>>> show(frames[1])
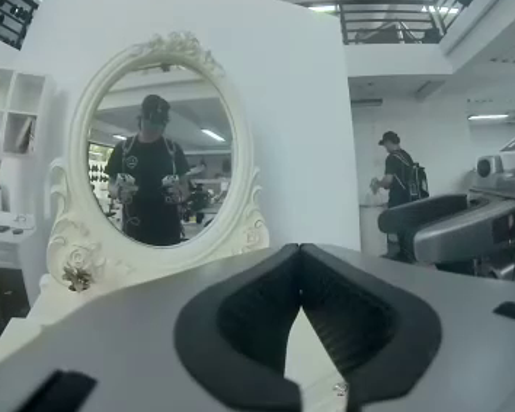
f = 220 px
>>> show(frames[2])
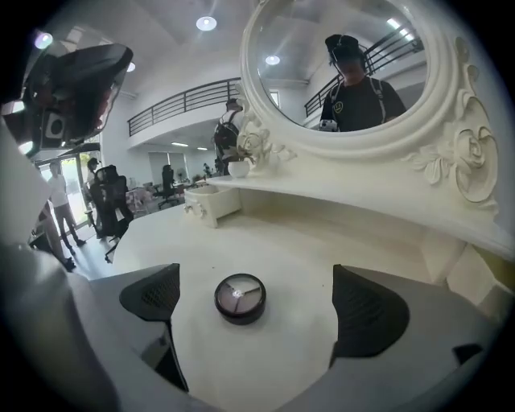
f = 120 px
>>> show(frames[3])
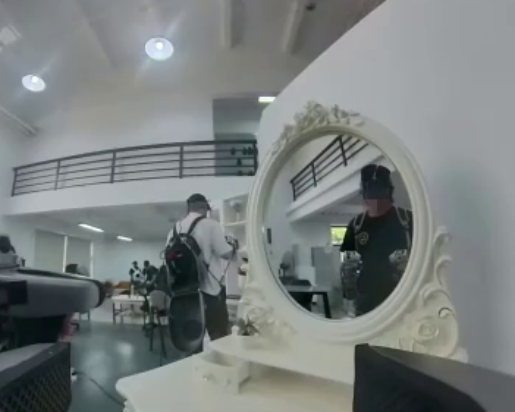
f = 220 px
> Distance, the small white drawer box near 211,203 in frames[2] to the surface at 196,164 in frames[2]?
approximately 4814 mm
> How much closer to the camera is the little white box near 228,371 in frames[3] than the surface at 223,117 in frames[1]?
260 mm
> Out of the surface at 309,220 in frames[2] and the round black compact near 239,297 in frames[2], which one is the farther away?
the surface at 309,220 in frames[2]
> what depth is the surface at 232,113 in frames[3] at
approximately 4528 mm
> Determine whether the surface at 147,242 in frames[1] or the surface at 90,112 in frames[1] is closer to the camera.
the surface at 90,112 in frames[1]
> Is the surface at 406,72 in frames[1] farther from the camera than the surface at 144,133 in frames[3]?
no
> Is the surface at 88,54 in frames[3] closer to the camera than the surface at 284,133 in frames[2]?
no
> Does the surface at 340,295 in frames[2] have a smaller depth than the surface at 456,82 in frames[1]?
yes
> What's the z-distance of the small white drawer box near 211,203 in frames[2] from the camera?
approximately 236 mm
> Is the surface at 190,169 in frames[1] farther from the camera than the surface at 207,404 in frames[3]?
yes
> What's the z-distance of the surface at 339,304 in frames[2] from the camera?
approximately 78 mm
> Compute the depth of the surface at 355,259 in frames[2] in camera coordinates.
approximately 123 mm
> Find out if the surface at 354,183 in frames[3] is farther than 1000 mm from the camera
no
